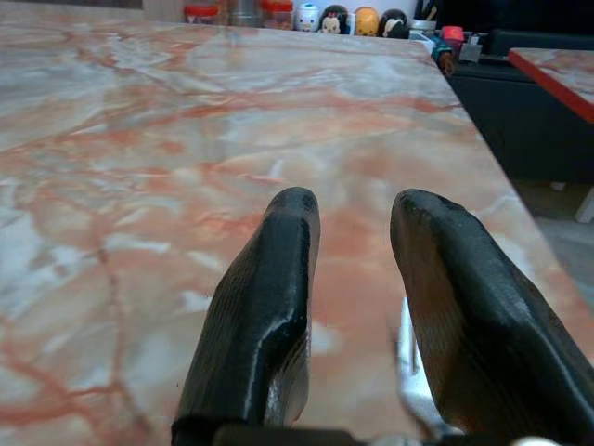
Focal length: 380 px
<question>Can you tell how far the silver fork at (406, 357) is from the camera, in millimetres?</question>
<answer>Approximately 154 millimetres.</answer>
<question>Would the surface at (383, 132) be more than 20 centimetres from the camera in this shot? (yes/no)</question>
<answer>Yes.</answer>
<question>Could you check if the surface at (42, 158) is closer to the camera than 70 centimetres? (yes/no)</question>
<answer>Yes.</answer>
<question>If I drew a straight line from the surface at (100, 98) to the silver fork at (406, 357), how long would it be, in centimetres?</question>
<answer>Approximately 37.7 centimetres.</answer>
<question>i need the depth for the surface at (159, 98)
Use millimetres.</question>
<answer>Approximately 383 millimetres.</answer>
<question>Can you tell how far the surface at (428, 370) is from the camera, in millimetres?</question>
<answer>Approximately 86 millimetres.</answer>
